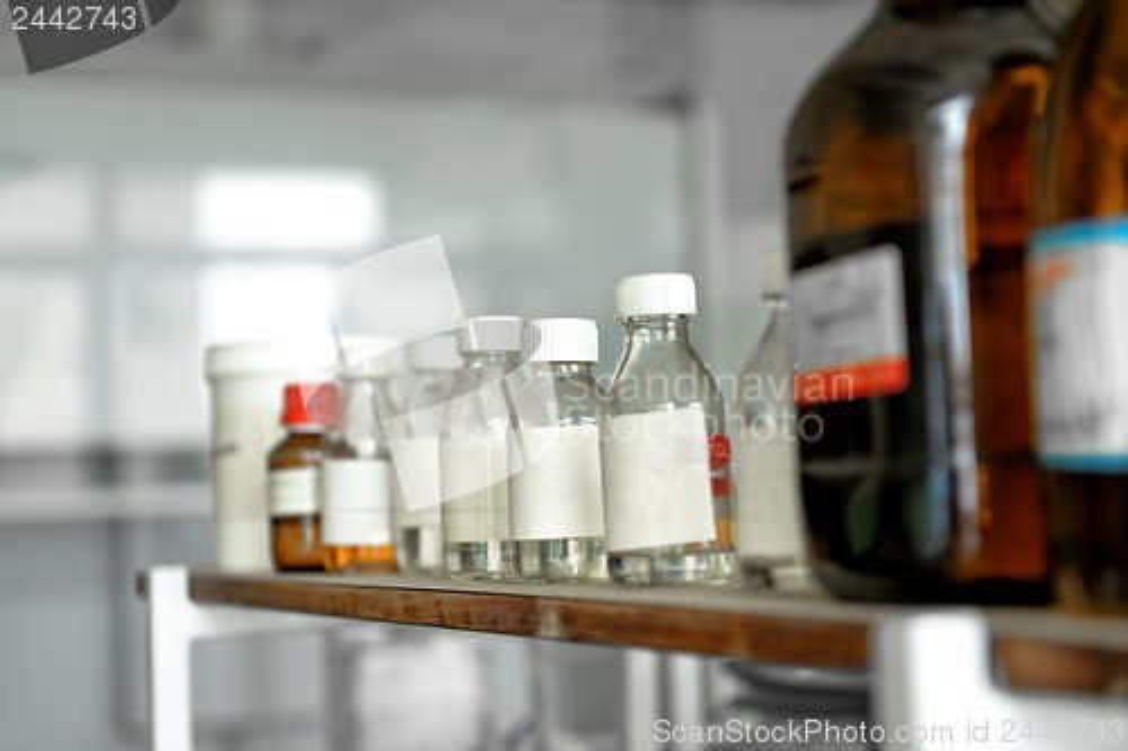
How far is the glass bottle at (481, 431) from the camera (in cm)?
78.6
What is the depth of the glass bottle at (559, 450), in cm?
70.9
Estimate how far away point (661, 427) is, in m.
0.64
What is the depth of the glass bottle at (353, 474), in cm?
93.3
